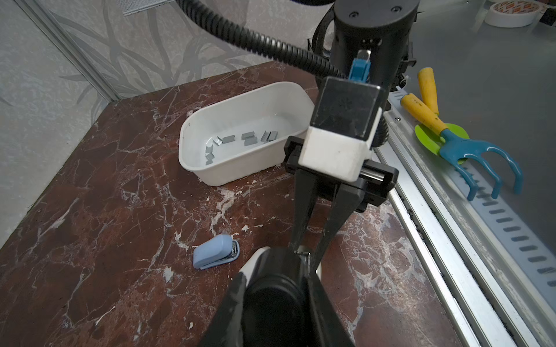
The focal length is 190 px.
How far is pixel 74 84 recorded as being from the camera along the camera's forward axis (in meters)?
0.605

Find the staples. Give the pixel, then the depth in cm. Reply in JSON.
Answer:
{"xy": [248, 139], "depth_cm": 41.5}

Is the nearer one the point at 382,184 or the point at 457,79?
the point at 382,184

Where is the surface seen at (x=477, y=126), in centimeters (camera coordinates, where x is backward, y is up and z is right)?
(-32.4, 7.2, 33.5)

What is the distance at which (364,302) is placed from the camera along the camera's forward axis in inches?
8.77

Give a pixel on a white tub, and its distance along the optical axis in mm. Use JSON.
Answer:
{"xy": [234, 173], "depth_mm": 335}

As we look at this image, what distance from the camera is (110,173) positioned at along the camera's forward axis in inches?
17.49

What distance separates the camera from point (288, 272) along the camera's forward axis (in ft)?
0.274

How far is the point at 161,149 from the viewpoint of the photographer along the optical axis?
46.1 cm

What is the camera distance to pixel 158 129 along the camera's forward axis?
0.512 meters

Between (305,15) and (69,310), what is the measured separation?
0.823 metres

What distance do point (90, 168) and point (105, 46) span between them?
1.308 feet

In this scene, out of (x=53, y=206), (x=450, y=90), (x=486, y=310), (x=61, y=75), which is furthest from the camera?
(x=61, y=75)

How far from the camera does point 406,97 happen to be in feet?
1.187

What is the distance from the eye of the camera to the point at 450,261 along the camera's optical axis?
0.230 metres

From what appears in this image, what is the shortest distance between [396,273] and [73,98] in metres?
0.905

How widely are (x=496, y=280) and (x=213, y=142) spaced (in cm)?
47.1

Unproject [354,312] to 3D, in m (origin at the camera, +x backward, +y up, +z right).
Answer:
(-0.219, -0.147, 0.087)

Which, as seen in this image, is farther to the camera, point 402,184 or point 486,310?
point 402,184
